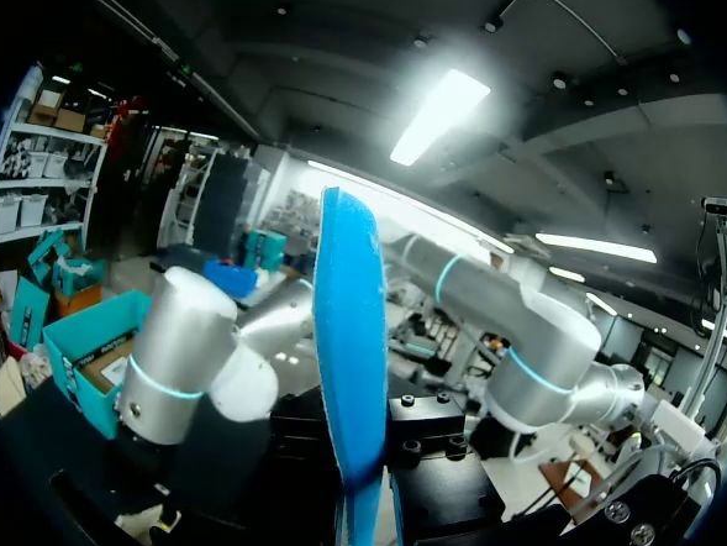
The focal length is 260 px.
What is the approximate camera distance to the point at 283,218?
15.490 ft

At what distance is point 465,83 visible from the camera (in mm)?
1279

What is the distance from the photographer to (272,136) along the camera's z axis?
433.7cm

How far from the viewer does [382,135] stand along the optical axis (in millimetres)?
3761

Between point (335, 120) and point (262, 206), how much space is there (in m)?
2.133

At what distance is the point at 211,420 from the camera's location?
19.69 inches

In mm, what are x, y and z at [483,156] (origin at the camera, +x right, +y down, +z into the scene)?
(1447, -1430, 2715)

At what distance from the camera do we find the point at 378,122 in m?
3.412

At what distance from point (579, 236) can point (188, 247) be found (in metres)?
4.757

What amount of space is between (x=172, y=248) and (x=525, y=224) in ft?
18.218

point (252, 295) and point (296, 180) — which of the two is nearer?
point (252, 295)

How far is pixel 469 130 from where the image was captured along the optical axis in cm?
260.4

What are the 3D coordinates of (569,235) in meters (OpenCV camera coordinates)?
(3.270, -0.628, 3.173)

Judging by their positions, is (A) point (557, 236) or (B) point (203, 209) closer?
(B) point (203, 209)

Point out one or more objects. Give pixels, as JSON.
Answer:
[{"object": "insole", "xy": [347, 372]}]

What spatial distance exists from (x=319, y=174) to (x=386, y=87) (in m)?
2.585

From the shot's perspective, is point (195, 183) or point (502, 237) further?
point (502, 237)

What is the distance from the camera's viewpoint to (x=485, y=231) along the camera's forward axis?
470.6 centimetres
